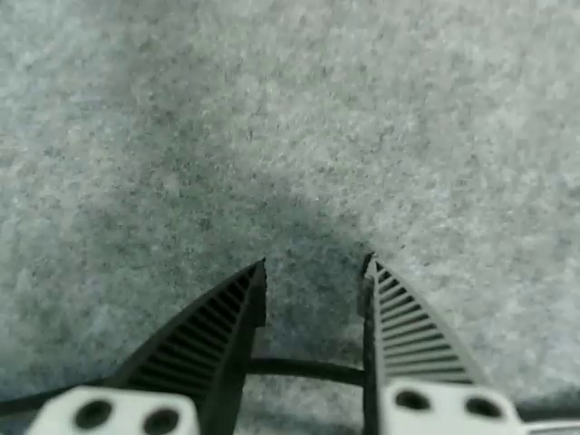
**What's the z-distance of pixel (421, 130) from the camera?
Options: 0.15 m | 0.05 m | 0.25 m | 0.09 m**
0.15 m

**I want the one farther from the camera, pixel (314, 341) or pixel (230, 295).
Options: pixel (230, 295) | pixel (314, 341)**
pixel (314, 341)

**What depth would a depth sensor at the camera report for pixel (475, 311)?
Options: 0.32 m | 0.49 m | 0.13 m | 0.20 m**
0.13 m

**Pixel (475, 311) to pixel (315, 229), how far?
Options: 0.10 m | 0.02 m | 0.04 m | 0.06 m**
0.06 m

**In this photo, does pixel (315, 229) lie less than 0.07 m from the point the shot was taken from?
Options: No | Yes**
No

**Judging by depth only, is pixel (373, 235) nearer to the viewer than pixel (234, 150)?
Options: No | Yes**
Yes

